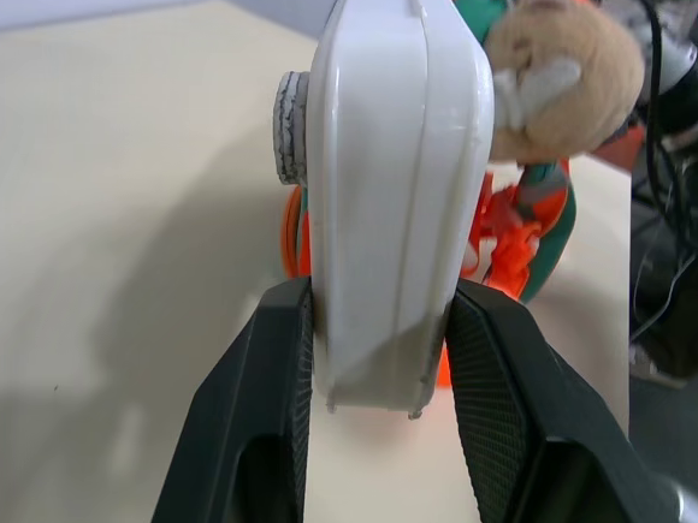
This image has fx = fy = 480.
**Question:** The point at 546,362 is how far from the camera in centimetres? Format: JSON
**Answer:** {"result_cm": 6.7}

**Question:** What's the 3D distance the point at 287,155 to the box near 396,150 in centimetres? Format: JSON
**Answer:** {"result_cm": 2.4}

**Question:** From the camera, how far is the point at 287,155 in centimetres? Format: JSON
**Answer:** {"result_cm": 9.0}

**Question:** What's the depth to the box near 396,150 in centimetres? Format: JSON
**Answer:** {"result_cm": 7.6}

